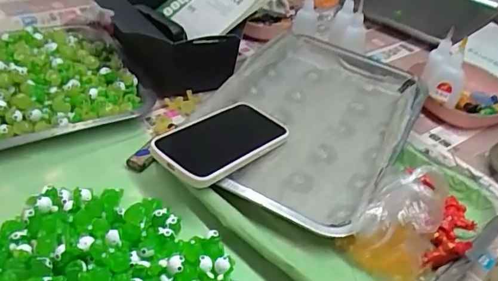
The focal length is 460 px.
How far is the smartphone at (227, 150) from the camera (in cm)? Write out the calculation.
Edges: (167, 169), (272, 117)
Real size across the view: about 12.3 cm
Size in the image = sqrt((272 - 167)^2 + (169 - 117)^2) = 117 px
Distance = focal length * real size / size in the image = 460 * 12.3 / 117 = 48.4 cm
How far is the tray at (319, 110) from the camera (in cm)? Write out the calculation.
Edges: (198, 106), (373, 193)
Real size across the view: about 23.3 cm
Size in the image = sqrt((373 - 198)^2 + (193 - 106)^2) = 195 px
Distance = focal length * real size / size in the image = 460 * 23.3 / 195 = 55.0 cm
